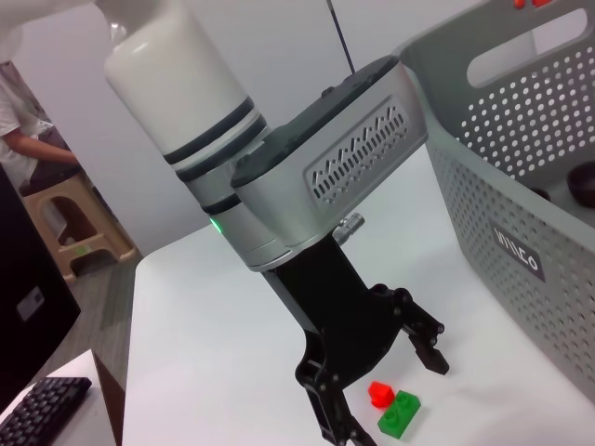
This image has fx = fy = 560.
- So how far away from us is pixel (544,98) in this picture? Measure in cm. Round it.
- 50 cm, roughly.
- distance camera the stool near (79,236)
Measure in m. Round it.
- Close to 2.65 m.
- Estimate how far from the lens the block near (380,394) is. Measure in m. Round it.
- I'd say 0.41 m.
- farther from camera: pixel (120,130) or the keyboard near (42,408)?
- The keyboard near (42,408), by depth.
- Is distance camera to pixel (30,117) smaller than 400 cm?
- yep
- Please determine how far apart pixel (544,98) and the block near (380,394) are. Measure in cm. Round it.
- That's roughly 30 cm.
